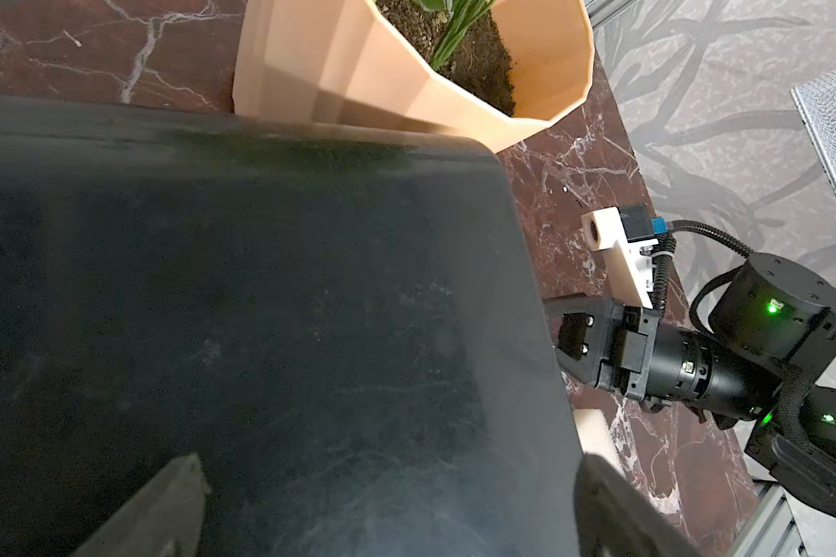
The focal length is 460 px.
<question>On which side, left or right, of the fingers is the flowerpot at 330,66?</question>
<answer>left</answer>
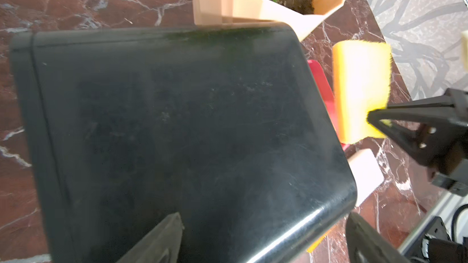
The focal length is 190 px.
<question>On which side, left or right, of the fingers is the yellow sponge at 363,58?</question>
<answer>right</answer>
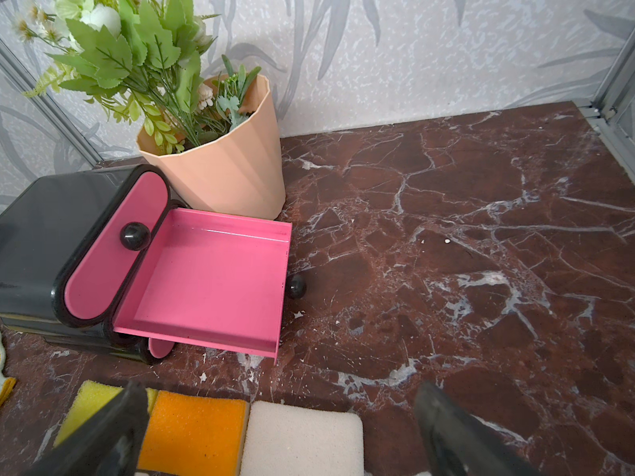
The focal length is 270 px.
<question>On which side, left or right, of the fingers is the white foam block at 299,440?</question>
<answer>right</answer>
